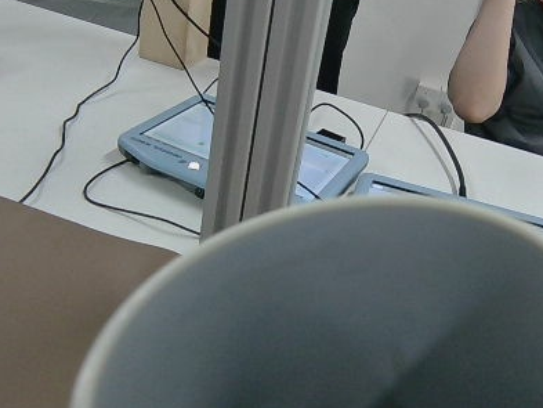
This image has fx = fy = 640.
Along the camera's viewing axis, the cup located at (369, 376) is 6 inches out.
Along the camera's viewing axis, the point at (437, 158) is 41 inches out.
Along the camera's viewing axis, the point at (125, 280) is 21 inches out.
